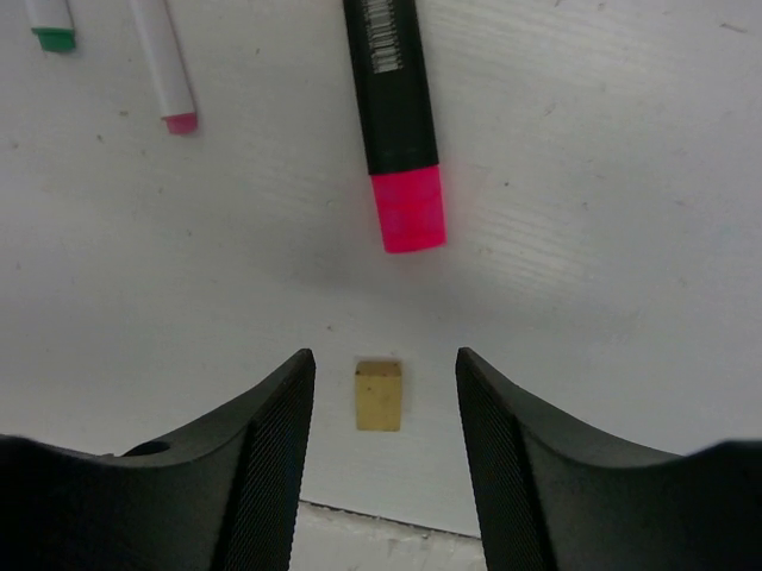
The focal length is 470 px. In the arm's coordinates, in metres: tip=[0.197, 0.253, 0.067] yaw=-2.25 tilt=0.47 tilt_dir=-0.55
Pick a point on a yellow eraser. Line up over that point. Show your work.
Yellow eraser: at (376, 377)
Where the gripper would land: (396, 275)
Error right in the image ≈ -0.008 m
Error up in the image ≈ -0.048 m
Image right, in the arm's axes = (cos(yaw), sin(yaw)) = (cos(-2.25), sin(-2.25)) = (-0.628, -0.778)
Image up, in the arm's axes = (-sin(yaw), cos(yaw)) = (0.778, -0.628)
Move = error right × image right + error up × image up = -0.008 × (-0.628, -0.778) + (-0.048) × (0.778, -0.628) = (-0.032, 0.036) m
Goal = tip + move = (0.197, 0.253) + (-0.032, 0.036) = (0.165, 0.289) m
Length of the move = √((-0.032)² + 0.036²) = 0.048 m
Lined up to begin with (within 0.02 m)? 0.048 ≥ 0.02, so no
